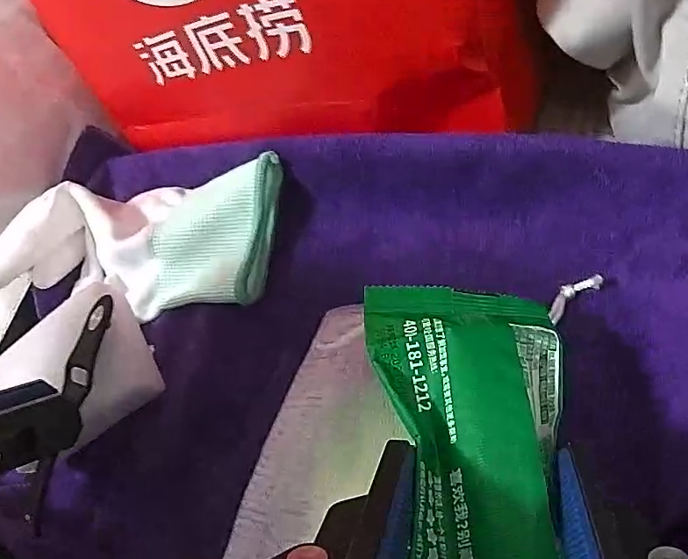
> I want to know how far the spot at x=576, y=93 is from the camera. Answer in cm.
23.0
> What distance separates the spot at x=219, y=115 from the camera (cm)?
25.0
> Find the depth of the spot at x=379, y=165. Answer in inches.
8.6
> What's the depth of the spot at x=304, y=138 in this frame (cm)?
23.6
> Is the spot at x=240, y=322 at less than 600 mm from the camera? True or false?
True
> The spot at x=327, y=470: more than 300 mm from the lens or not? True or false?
False
